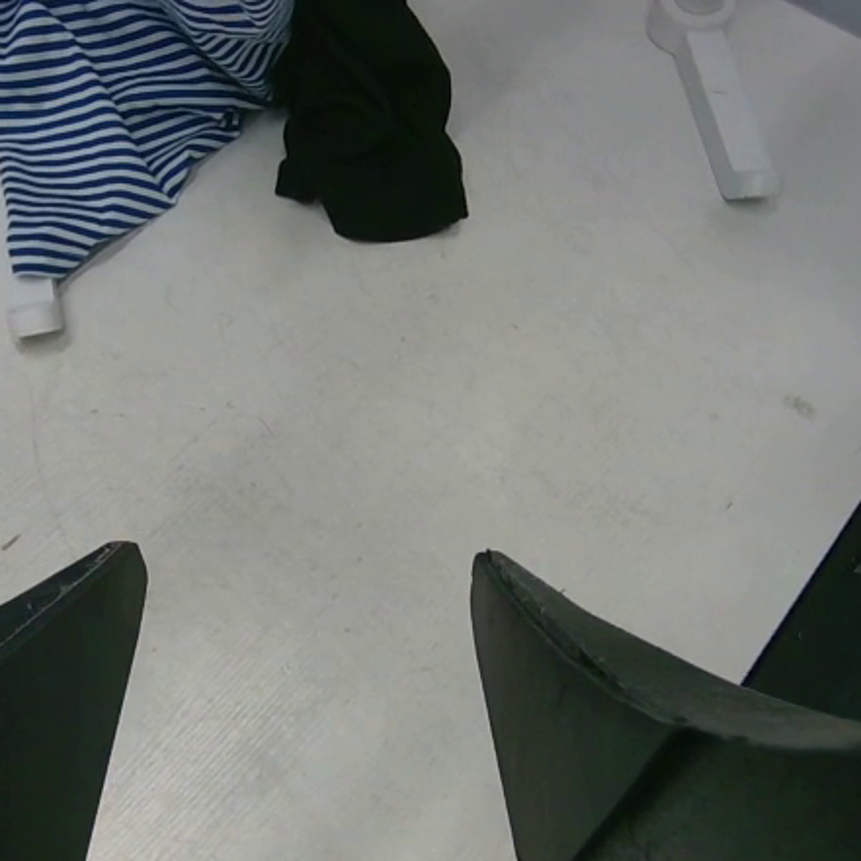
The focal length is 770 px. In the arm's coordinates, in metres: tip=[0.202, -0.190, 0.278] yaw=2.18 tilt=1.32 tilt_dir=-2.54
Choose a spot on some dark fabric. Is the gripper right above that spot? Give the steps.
Dark fabric: at (362, 79)
Spot straight below the gripper: (313, 731)
Error right in the picture ≈ 0.024 m
Error up in the picture ≈ 0.380 m
Picture right, in the arm's axes = (cos(yaw), sin(yaw)) = (cos(2.18), sin(2.18)) = (-0.572, 0.820)
Picture up, in the arm's axes = (-sin(yaw), cos(yaw)) = (-0.820, -0.572)
Move = error right × picture right + error up × picture up = 0.024 × (-0.572, 0.820) + 0.380 × (-0.820, -0.572) = (-0.325, -0.198) m
Target = tip + move = (0.202, -0.190) + (-0.325, -0.198) = (-0.123, -0.388) m
Length of the move = √((-0.325)² + (-0.198)²) = 0.381 m
Lined up (within 0.02 m)? 0.381 ≥ 0.02, so no
